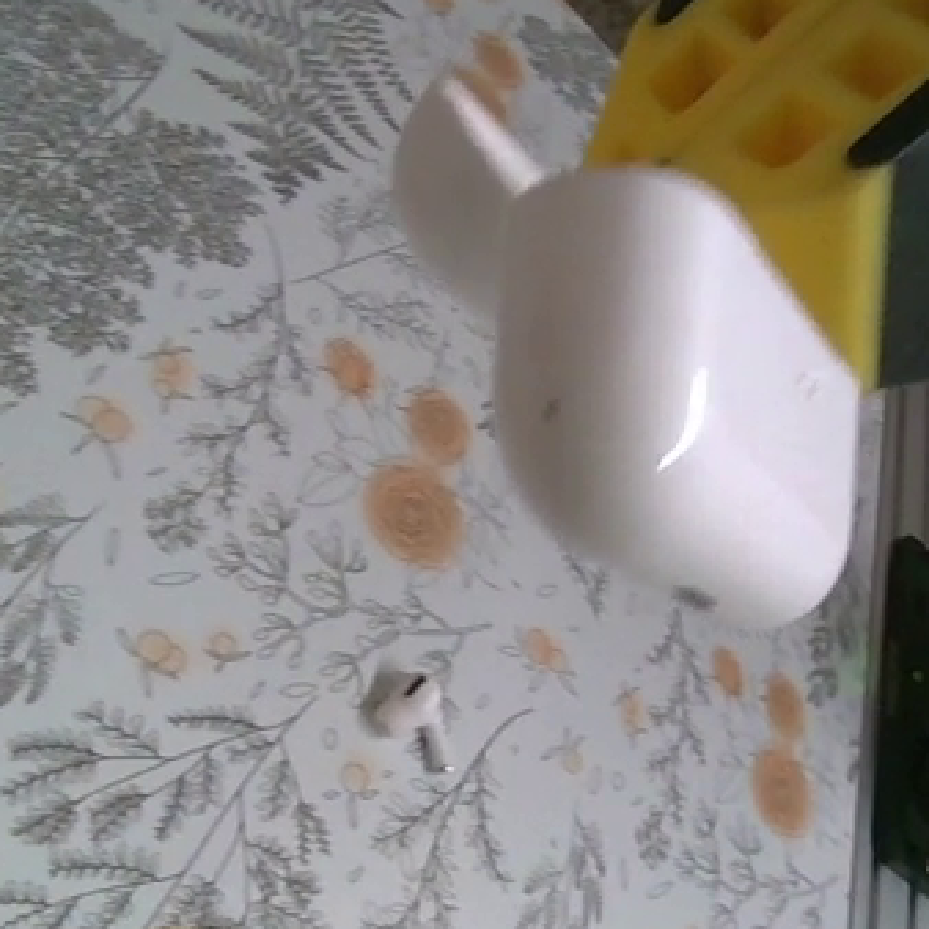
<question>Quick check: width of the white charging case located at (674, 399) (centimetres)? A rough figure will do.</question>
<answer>approximately 3 centimetres</answer>
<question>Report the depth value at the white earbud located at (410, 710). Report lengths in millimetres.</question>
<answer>approximately 332 millimetres</answer>
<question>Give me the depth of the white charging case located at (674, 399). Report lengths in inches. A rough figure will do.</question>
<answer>approximately 3 inches</answer>
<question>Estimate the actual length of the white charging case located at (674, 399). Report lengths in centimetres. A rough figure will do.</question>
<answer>approximately 7 centimetres</answer>
